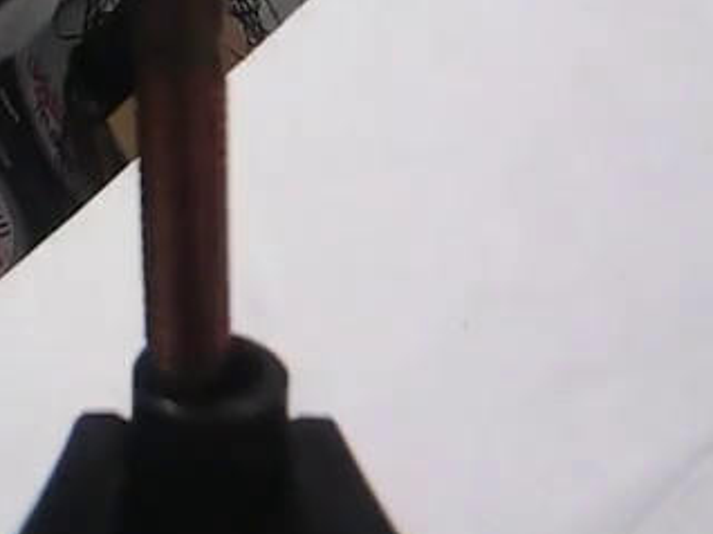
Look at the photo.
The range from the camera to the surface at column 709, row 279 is 41.4 centimeters.
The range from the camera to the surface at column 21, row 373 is 54.7 centimeters.
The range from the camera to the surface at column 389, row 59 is 57.5 centimeters.
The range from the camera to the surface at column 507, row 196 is 48.0 centimeters.
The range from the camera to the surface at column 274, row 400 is 9.9 centimeters.
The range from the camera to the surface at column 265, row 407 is 9.7 centimeters.
